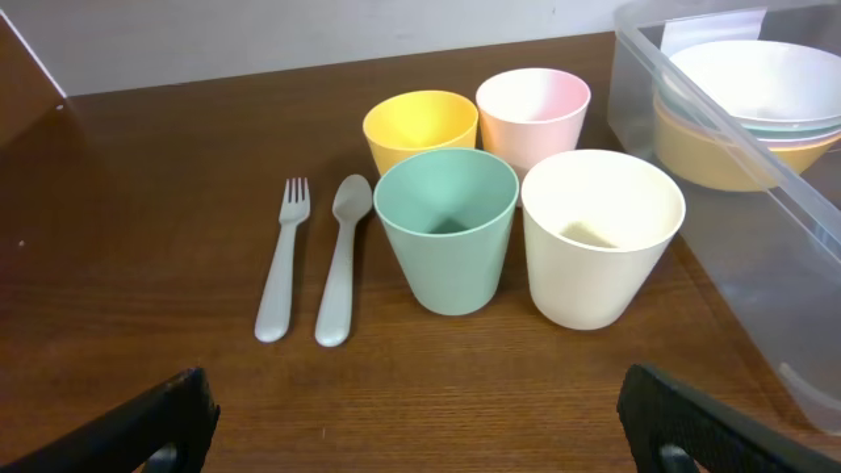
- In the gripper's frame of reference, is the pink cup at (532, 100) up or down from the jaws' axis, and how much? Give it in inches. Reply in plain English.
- In gripper coordinates, the vertical correction needed to align with the pink cup at (532, 100) is 0.9 in up.
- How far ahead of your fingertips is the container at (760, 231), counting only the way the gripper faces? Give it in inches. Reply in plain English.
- Ignoring sideways offset, the container at (760, 231) is ahead of the fingertips along the approach axis by 4.8 in.
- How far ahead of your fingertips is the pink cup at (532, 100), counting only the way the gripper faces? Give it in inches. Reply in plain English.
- Ignoring sideways offset, the pink cup at (532, 100) is ahead of the fingertips along the approach axis by 10.4 in.
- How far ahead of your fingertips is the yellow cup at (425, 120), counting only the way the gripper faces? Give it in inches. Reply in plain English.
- Ignoring sideways offset, the yellow cup at (425, 120) is ahead of the fingertips along the approach axis by 10.1 in.
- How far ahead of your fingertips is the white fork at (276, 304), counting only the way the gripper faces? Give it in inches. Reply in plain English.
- Ignoring sideways offset, the white fork at (276, 304) is ahead of the fingertips along the approach axis by 6.7 in.
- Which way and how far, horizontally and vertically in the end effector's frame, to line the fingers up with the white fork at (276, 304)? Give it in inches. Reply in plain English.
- To center the white fork at (276, 304) on the tool axis, the gripper moves 3.9 in to the left and 3.8 in down.
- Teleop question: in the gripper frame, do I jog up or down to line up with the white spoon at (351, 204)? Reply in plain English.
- In the gripper's own frame, the vertical direction toward the white spoon at (351, 204) is down.
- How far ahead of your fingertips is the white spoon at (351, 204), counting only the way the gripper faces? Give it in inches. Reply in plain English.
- Ignoring sideways offset, the white spoon at (351, 204) is ahead of the fingertips along the approach axis by 10.2 in.
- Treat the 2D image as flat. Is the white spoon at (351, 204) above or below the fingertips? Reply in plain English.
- In the 2D image, the white spoon at (351, 204) is above the fingertips.
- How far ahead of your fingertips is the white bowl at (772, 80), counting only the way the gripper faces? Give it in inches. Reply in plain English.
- Ignoring sideways offset, the white bowl at (772, 80) is ahead of the fingertips along the approach axis by 10.9 in.
